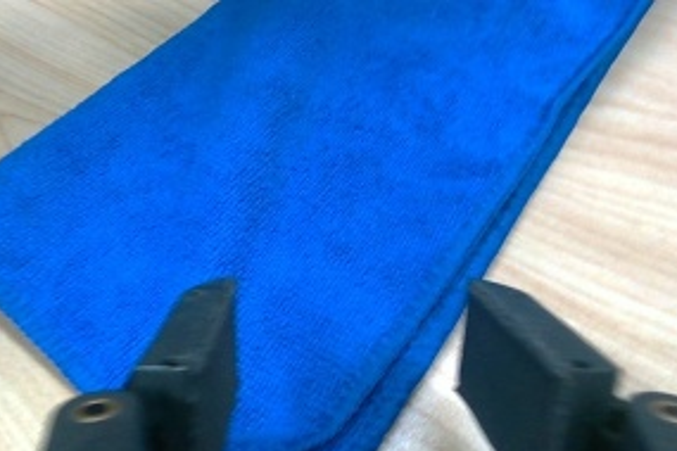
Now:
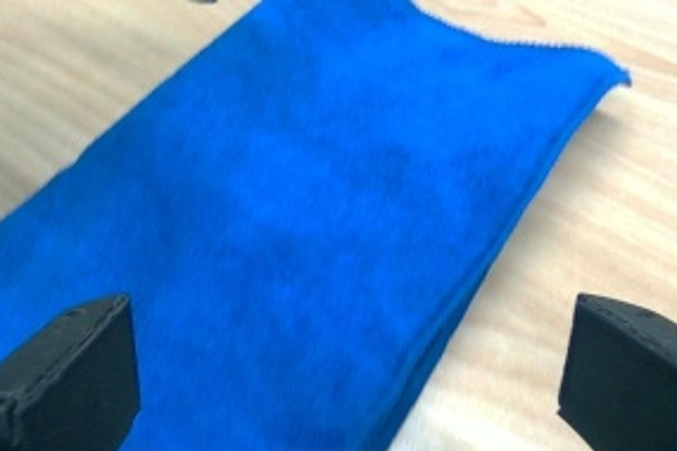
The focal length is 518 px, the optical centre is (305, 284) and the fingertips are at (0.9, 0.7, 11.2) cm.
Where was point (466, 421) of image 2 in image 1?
[603, 171]
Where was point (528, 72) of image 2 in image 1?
out of view
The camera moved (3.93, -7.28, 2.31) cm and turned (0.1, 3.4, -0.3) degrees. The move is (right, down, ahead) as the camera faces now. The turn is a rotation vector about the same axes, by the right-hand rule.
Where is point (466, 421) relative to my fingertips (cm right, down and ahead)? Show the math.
Same point in image 1: (603, 171)
Lens distortion: small
Corrected for the turn = (603, 171) rotated by (-0.1, -3.4, 0.3) degrees = (564, 177)
Disparity in y = 177 - 421 = -244 px
Pixels from centre = 177 - 284 = -107 px
Depth = (focal length × move down - pixels from centre × move ahead) / disparity = (518 × (-7.28) - (-107) × 2.31) / (-244) = (-3771.04 - (-247.17)) / (-244) = -3523.87 / (-244) = 14.4 cm
Right of the camera = (x - centre x) × depth / focal length = (466 - 305) × 14.4 / 518 = 4.5 cm
Down from the camera = (y - centre y) × depth / focal length = (421 - 284) × 14.4 / 518 = 3.8 cm
From the fingertips = (right, down, depth) - fingertips = (4.5, 3.8, 14.4) - (0.9, 0.7, 11.2) = (3.6, 3.1, 3.2) cm
Is that point where the fingertips would close? no
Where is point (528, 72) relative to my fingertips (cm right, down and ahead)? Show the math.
Same point in image 1: out of view, so can't triangulate
Depth ≈ 19.7 cm
Right of the camera = (x - centre x) × depth / focal length = (528 - 305) × 19.7 / 518 = 8.5 cm
Down from the camera = (y - centre y) × depth / focal length = (72 - 284) × 19.7 / 518 = -8.1 cm
From the fingertips = (right, down, depth) - fingertips = (8.5, -8.1, 19.7) - (0.9, 0.7, 11.2) = (7.6, -8.8, 8.5) cm
Is that point where the fingertips would close? no
